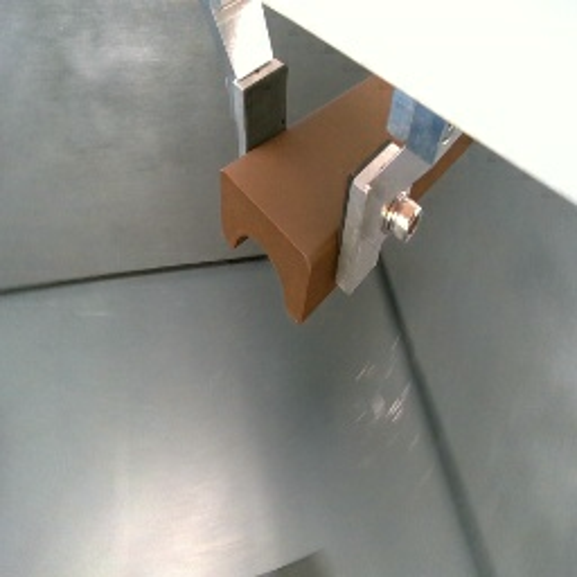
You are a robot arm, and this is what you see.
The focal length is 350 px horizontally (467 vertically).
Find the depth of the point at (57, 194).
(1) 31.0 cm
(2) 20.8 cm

1

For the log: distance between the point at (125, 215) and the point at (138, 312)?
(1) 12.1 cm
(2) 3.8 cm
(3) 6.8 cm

3

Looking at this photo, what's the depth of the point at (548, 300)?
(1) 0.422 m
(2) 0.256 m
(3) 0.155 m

2

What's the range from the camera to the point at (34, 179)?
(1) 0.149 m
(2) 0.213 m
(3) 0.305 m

3

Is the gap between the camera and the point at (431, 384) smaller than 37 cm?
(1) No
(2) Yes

2

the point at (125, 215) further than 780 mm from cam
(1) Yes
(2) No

2

